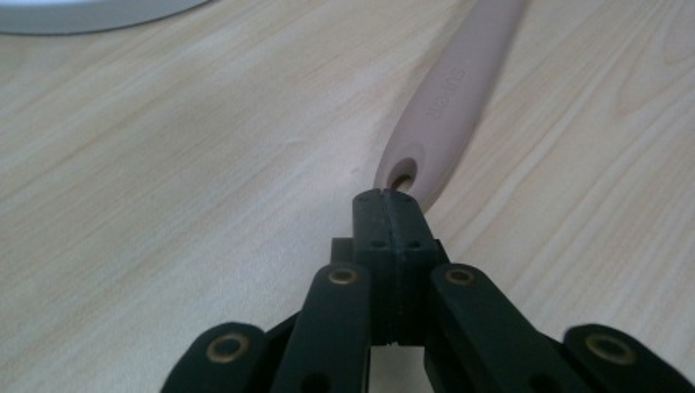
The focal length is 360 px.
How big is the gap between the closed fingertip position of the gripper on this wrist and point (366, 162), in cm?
2.4

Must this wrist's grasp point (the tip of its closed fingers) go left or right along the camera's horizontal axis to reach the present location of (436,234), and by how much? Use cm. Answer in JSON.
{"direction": "right", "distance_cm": 2.0}

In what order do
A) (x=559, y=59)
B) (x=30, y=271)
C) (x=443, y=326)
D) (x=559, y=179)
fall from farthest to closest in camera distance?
(x=559, y=59) → (x=559, y=179) → (x=30, y=271) → (x=443, y=326)

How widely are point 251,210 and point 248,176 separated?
1.3 cm

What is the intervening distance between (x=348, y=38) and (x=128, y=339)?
132mm

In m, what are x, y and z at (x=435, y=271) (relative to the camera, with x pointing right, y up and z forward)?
(0.018, -0.015, 0.073)

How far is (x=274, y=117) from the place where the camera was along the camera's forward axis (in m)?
0.13

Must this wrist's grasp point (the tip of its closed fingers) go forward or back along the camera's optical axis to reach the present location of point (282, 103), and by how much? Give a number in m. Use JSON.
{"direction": "forward", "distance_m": 0.020}

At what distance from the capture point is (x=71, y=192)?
0.379ft

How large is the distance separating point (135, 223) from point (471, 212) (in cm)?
11.1

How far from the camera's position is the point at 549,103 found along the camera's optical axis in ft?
0.47

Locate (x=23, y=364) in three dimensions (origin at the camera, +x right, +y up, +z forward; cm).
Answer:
(-8.9, -4.6, 9.7)

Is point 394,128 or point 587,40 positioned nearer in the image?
point 394,128

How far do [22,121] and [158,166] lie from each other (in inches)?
2.02

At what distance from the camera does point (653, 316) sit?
0.374 ft

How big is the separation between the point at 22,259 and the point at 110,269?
0.03 metres

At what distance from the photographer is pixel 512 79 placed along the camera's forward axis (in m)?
0.14

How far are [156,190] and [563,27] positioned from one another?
7.12 inches

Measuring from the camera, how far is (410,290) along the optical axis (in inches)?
2.99

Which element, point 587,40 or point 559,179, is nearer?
point 559,179

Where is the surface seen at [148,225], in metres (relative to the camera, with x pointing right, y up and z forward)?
(-0.064, -0.009, 0.113)

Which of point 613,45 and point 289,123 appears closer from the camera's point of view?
point 289,123

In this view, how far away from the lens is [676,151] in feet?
0.45

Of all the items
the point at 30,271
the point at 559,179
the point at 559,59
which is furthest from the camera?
the point at 559,59

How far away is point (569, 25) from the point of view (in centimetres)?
15.9

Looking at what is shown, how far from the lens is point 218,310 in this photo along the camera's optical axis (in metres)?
0.10

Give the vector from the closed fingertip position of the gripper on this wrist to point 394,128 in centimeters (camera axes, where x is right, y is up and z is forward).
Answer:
(0.8, 3.3, 1.8)
